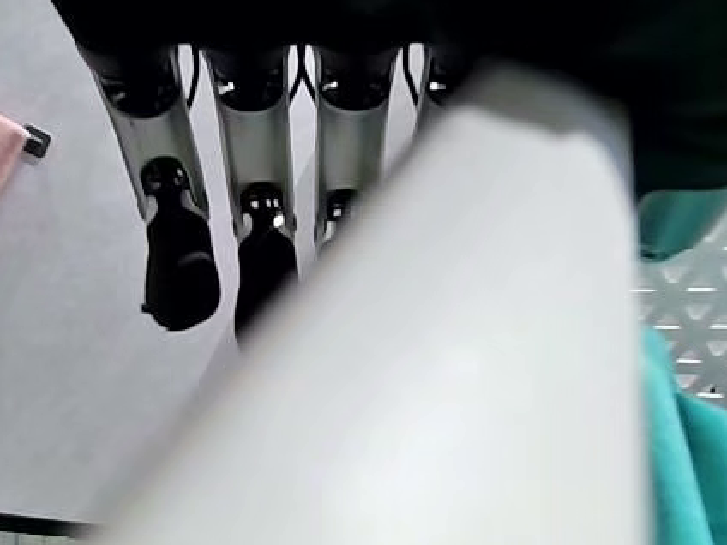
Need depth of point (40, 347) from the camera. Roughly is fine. 114 cm
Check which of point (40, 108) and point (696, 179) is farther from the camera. point (40, 108)
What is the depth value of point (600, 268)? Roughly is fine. 9 cm
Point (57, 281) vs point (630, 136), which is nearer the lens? point (630, 136)
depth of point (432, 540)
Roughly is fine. 6 cm
